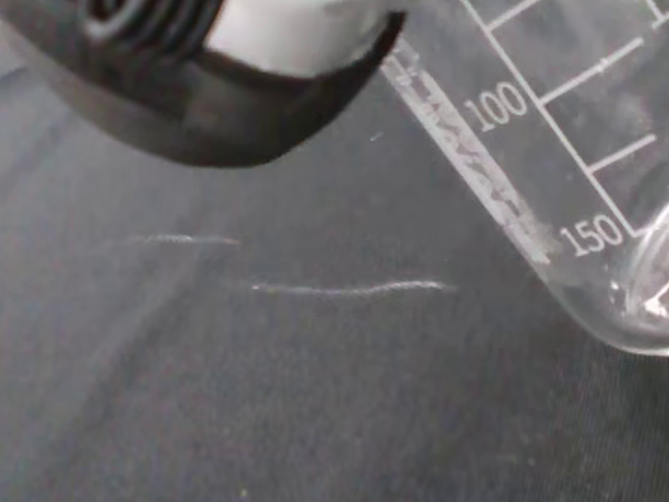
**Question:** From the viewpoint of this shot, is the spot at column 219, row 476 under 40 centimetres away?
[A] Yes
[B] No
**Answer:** A

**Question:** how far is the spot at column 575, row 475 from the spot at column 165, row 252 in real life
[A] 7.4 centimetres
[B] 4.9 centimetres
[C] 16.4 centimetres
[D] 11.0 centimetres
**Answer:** C

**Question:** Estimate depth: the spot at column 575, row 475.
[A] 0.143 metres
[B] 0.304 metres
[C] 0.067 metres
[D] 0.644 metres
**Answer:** A

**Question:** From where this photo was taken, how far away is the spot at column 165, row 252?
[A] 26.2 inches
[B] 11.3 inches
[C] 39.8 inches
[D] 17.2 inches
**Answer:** B

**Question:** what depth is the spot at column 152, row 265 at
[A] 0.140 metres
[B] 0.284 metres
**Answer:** B

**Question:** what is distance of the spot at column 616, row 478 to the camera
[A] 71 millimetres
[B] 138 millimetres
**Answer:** B

